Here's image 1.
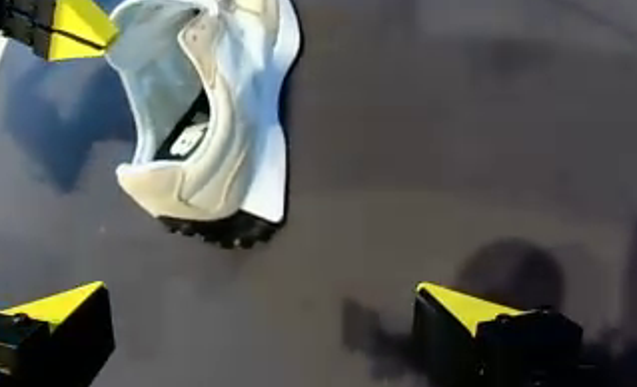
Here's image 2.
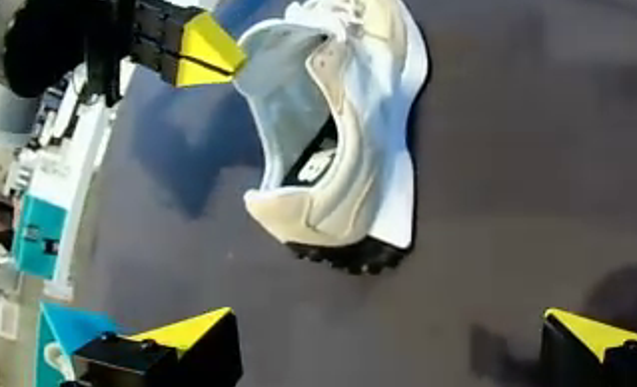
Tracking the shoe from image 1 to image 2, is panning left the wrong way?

Yes

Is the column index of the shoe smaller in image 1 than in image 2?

Yes

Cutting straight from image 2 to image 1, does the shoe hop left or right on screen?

Left

